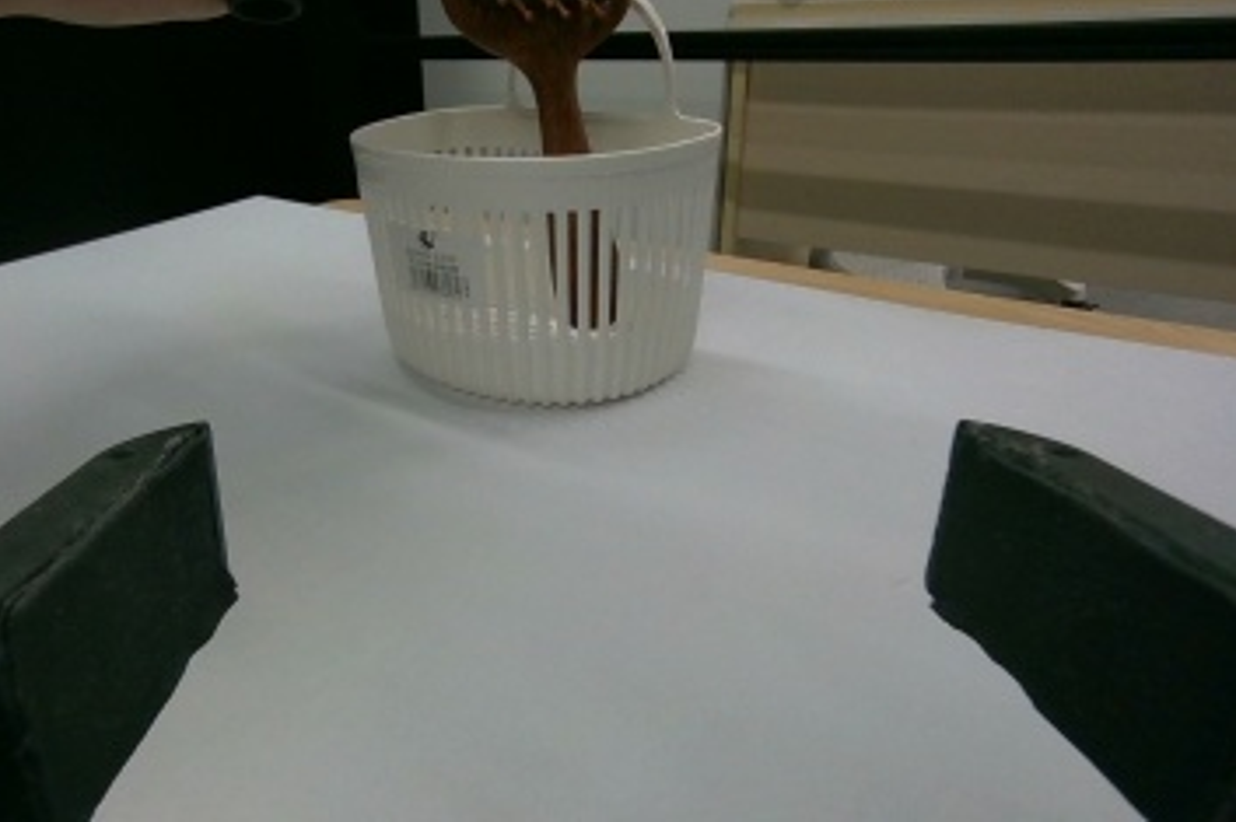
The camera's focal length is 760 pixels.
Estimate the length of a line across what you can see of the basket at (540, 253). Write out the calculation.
Real span ≈ 15.2 cm
Opposite edges: (385, 315), (716, 154)
Apparent span = √((716 - 385)² + (315 - 154)²) = 368 px
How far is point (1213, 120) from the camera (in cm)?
103.3
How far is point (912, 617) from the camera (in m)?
0.202
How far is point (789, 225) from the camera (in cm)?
145.9
